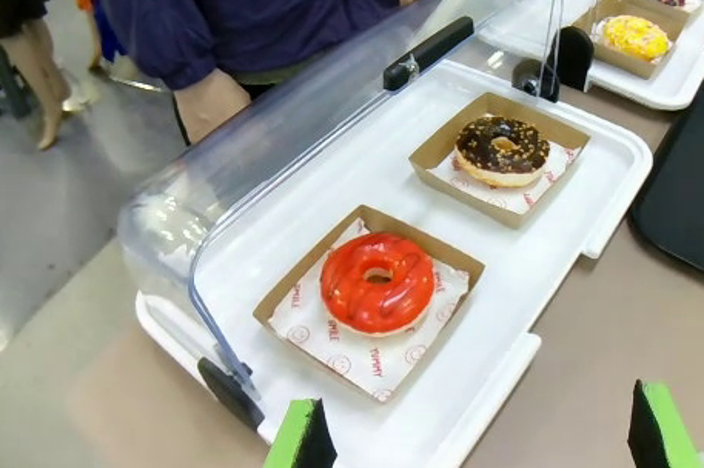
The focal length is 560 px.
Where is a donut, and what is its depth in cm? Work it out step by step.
Location: (378, 277)
Endpoints: (321, 284), (433, 284)
Size in the image = 433 - 321 = 112 px
Real size ≈ 8.8 cm
Depth = focal length · real size / size in the image = 560 · 8.8 / 112 = 44.0 cm
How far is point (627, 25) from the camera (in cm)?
71.0
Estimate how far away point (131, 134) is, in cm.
203.6
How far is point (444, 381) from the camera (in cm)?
41.7
